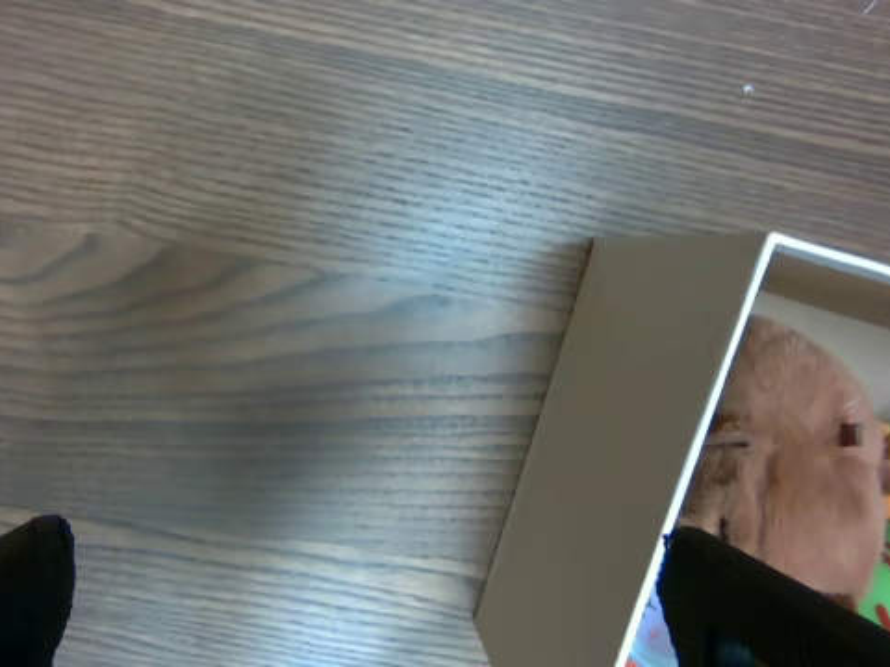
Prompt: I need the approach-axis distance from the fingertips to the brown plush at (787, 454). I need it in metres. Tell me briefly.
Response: Still 0.069 m.

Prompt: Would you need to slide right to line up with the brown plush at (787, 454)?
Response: yes

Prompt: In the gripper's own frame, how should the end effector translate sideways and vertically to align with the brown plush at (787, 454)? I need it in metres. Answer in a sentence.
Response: Go 0.120 m to the right and 0.034 m down.

